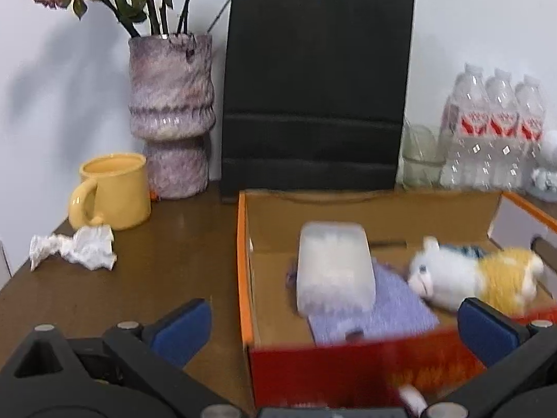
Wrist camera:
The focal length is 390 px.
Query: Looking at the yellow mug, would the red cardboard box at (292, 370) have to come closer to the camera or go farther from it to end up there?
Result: farther
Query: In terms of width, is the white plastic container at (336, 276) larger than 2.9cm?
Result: Yes.
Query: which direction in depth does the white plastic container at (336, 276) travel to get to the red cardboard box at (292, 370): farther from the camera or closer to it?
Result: closer
